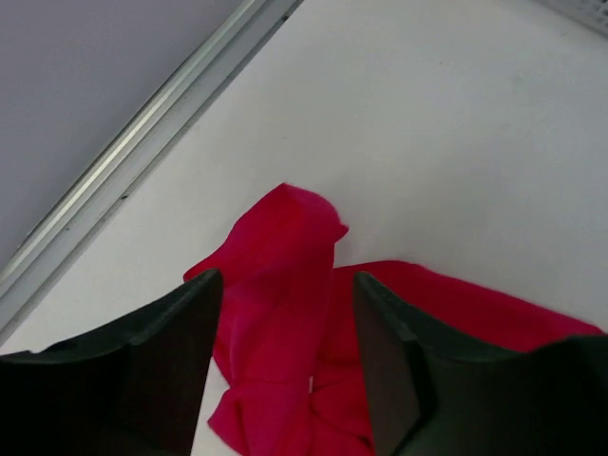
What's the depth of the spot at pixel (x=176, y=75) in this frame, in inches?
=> Its depth is about 15.9 in.
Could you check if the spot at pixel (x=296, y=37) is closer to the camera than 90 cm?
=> yes
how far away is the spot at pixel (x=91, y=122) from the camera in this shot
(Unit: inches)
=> Maybe 14.2 in.
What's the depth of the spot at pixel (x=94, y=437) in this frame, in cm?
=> Depth: 6.3 cm.
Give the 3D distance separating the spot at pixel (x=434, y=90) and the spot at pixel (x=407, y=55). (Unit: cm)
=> 4.8 cm or so.
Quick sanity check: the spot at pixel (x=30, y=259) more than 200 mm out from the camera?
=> yes
